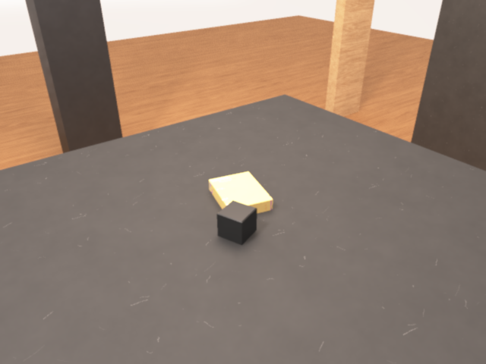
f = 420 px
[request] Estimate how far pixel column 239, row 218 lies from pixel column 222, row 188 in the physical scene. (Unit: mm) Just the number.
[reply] 134
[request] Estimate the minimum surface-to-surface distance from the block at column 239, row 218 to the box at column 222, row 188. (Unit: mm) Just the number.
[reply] 7
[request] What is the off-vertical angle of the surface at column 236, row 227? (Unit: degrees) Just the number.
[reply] 0
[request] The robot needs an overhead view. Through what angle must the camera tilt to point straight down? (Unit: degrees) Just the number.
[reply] 60
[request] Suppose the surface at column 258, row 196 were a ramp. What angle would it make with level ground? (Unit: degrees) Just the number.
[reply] 0
